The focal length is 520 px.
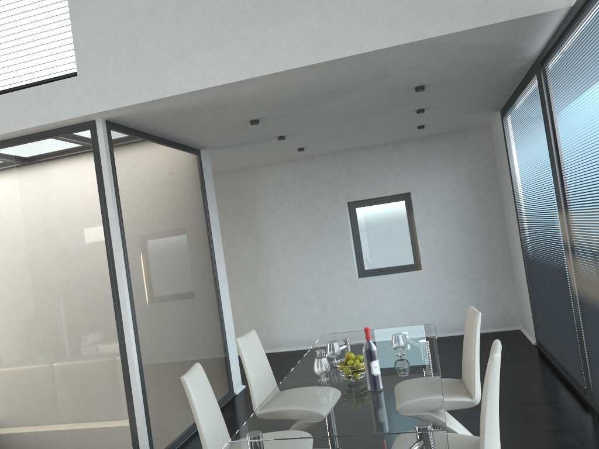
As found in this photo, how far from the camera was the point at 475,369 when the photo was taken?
316cm

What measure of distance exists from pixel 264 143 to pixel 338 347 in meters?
3.07

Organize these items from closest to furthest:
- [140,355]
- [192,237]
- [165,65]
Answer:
[165,65] < [140,355] < [192,237]

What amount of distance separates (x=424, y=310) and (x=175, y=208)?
12.5 ft

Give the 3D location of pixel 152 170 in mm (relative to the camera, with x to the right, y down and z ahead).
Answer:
(-1305, -482, 4619)

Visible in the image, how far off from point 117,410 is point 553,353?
4023 mm

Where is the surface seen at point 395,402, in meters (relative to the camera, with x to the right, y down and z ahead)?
(0.46, 0.85, 2.47)

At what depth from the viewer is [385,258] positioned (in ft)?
24.2

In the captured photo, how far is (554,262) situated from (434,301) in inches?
105

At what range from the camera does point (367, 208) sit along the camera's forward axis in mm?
7437

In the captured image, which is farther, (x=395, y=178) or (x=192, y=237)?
(x=395, y=178)

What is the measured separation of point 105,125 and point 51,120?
0.38 meters

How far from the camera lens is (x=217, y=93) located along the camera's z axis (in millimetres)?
3756

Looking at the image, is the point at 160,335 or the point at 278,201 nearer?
the point at 160,335

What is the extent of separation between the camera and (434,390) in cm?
257

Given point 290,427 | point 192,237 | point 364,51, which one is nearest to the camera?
point 290,427

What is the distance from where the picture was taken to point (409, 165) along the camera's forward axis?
709 cm

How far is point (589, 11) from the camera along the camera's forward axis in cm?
282

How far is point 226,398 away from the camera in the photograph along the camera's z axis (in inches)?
213

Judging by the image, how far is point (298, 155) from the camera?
707cm

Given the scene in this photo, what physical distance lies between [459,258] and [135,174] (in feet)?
14.6

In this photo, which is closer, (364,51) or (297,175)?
(364,51)

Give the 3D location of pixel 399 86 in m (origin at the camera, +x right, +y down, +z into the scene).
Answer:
(0.82, -1.14, 4.26)
